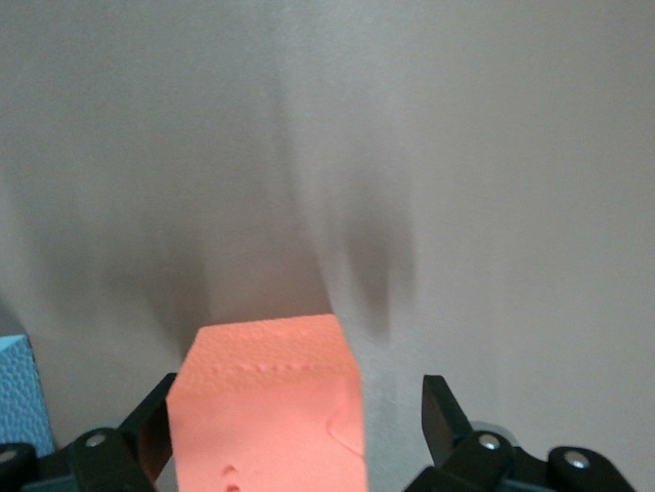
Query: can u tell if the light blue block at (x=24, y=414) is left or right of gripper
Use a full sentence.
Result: From the hand's current position, the light blue block at (x=24, y=414) is to the left.
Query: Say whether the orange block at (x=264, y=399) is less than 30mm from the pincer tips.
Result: nope
